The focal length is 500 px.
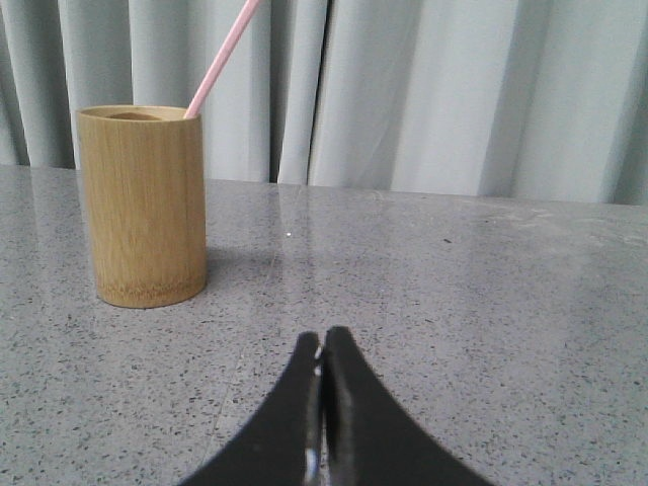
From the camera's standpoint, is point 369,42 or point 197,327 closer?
point 197,327

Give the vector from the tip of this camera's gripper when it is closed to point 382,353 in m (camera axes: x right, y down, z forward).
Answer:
(0.035, 0.044, 0.193)

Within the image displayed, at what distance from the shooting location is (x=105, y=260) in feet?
1.10

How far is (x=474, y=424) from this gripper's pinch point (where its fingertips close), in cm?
16.9

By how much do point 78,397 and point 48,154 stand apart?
0.56 metres

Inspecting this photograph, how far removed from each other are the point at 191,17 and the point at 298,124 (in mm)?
195

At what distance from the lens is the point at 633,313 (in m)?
0.38

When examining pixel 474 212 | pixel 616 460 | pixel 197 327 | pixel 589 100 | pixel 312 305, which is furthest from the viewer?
pixel 589 100

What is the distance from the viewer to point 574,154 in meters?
0.68

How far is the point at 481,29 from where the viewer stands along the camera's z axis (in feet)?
2.05

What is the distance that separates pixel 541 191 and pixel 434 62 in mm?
238

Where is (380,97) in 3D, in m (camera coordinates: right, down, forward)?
(0.081, -0.182, 0.680)

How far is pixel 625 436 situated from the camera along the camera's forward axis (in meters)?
0.25

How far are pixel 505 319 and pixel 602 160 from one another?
0.42m

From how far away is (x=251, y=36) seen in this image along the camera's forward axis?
24.80 inches

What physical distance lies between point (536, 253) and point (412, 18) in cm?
34.8

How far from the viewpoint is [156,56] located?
65.0 cm

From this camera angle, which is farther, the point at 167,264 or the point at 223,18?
the point at 223,18

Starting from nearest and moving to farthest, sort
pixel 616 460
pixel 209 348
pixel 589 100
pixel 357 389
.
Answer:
pixel 357 389 → pixel 616 460 → pixel 209 348 → pixel 589 100

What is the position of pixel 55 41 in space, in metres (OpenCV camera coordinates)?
(-0.356, -0.255, 0.674)

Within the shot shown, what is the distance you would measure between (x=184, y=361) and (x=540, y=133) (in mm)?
587

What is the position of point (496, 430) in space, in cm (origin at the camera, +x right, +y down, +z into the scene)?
(8.8, 9.9, 25.1)

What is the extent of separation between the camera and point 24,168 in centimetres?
68.4

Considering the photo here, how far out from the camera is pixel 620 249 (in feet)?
1.69

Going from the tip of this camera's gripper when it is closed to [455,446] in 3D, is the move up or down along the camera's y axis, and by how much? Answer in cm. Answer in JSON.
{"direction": "down", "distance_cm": 7.0}

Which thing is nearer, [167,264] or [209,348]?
[209,348]

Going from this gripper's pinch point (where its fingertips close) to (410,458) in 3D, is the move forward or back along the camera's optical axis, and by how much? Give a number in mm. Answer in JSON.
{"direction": "back", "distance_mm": 51}
